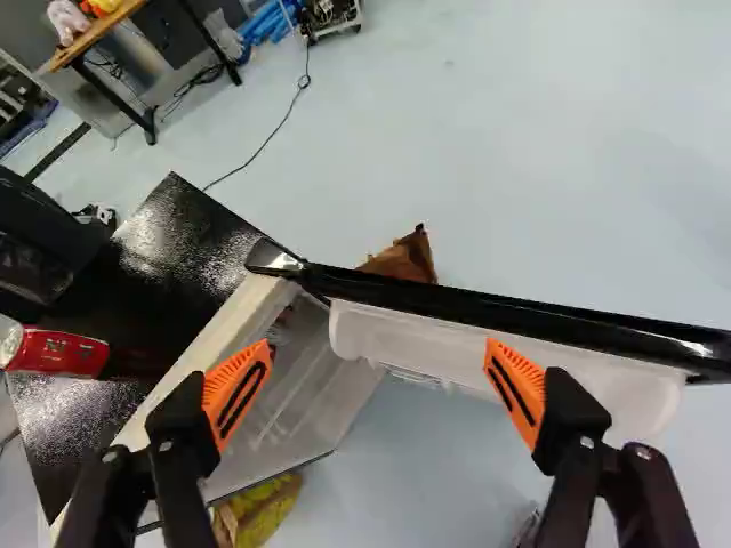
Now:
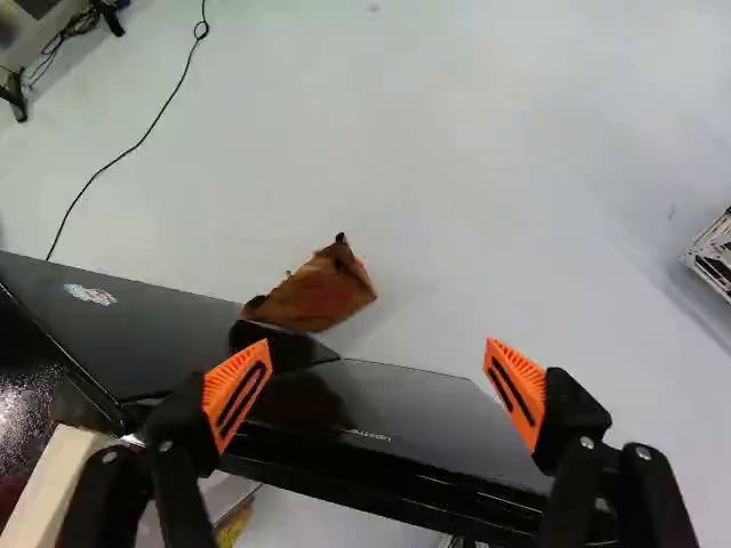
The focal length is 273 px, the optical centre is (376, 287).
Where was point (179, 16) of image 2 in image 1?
[287, 71]
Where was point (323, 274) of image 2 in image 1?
[399, 260]
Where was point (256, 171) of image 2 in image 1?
[339, 186]
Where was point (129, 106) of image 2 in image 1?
[241, 137]
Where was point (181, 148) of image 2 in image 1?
[278, 168]
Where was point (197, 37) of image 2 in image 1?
[300, 86]
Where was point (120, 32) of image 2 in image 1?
[239, 82]
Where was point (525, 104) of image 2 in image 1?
[592, 132]
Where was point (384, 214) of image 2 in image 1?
[452, 223]
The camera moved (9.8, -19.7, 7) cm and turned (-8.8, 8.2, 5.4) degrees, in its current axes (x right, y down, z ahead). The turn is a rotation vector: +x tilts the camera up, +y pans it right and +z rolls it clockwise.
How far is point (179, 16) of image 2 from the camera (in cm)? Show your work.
Match in image 1: (287, 71)
Lens distortion: too large to triangulate
Depth by eye ≈ 163.6 cm
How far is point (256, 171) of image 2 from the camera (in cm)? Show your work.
Match in image 1: (339, 186)
Lens distortion: small
Without the rotation = (339, 186) rotated by (8.8, -8.2, -5.4) degrees = (281, 137)
Disparity in y = 137 - 171 = -34 px
Pixels from centre = 137 - 287 = -150 px
Depth = (focal length · move down - pixels from centre · move ahead) / disparity = (273 · (-19.7) - (-150) · 7) / (-34) = (-5378.1 - (-1050)) / (-34) = -4328.1 / (-34) = 127.3 cm
